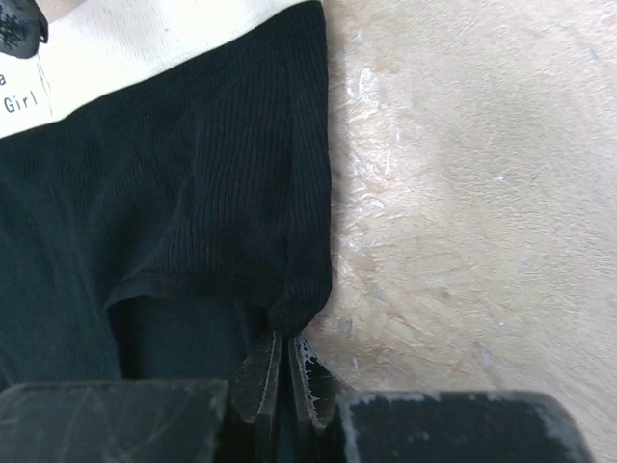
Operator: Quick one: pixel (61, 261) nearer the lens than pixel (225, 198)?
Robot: Nope.
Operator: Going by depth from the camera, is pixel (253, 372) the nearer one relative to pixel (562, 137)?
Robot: Yep.
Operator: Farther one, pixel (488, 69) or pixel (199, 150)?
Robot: Pixel (199, 150).
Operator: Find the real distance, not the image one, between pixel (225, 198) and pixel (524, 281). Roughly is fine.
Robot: 10 cm.
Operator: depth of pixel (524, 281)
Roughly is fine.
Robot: 13 cm.
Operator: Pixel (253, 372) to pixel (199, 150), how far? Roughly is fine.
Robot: 8 cm.
